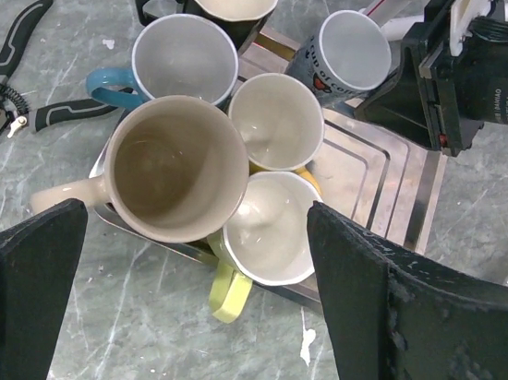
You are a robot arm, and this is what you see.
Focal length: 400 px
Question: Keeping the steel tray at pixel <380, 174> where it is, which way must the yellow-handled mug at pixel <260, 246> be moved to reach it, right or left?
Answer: Right

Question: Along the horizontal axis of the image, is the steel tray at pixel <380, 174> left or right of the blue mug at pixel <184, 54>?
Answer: Right

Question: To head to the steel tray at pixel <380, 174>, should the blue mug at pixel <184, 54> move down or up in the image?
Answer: Down

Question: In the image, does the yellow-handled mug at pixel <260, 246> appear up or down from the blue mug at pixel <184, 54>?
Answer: Down

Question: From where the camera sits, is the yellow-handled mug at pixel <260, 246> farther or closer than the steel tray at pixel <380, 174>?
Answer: Closer

